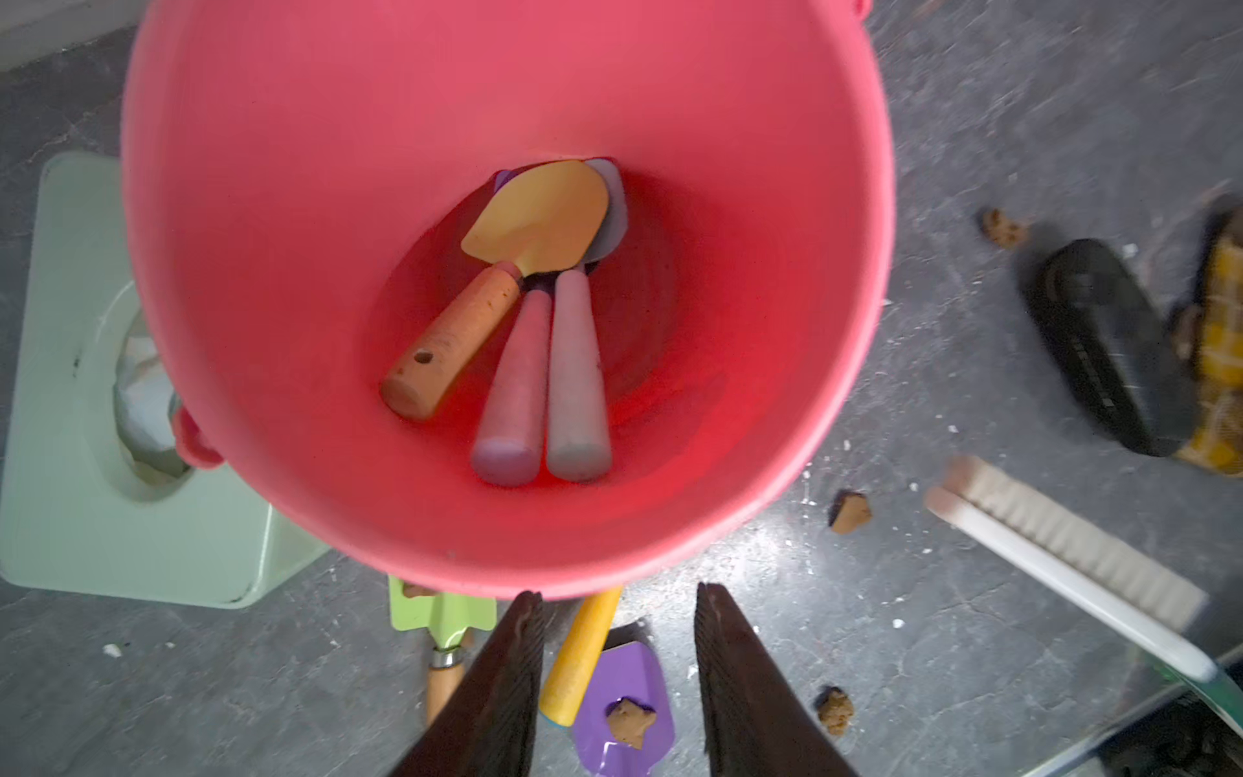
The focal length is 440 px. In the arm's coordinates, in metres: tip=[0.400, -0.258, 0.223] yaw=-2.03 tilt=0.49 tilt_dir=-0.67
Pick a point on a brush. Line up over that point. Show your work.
Brush: at (1120, 586)
Spot straight below the gripper: (612, 575)
Gap right in the image ~ 0.180 m
Gap up in the image ~ -0.020 m
Image right, in the arm's axes = (cos(yaw), sin(yaw)) = (cos(-2.03), sin(-2.03)) = (-0.443, -0.896)
Image up, in the arm's axes = (-sin(yaw), cos(yaw)) = (0.896, -0.443)
Move = gap right * image right + gap up * image up = 0.180 * (-0.443, -0.896) + (-0.020) * (0.896, -0.443) = (-0.098, -0.152) m
Goal = tip + move = (0.400, -0.258) + (-0.098, -0.152) = (0.302, -0.410) m
Length of the move = sqrt((-0.098)**2 + (-0.152)**2) = 0.181 m
Lined up before the move (within 0.02 m)? 0.181 >= 0.02, so no
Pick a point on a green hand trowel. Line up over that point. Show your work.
Green hand trowel: at (447, 613)
Spot straight below the gripper: (612, 575)
Gap right in the image ~ -0.092 m
Gap up in the image ~ -0.096 m
Image right, in the arm's axes = (cos(yaw), sin(yaw)) = (cos(-2.03), sin(-2.03)) = (-0.443, -0.896)
Image up, in the arm's axes = (-sin(yaw), cos(yaw)) = (0.896, -0.443)
Move = gap right * image right + gap up * image up = -0.092 * (-0.443, -0.896) + (-0.096) * (0.896, -0.443) = (-0.045, 0.125) m
Goal = tip + move = (0.400, -0.258) + (-0.045, 0.125) = (0.355, -0.133) m
Length of the move = sqrt((-0.045)**2 + 0.125**2) = 0.133 m
Lined up before the move (within 0.02 m)? 0.133 >= 0.02, so no
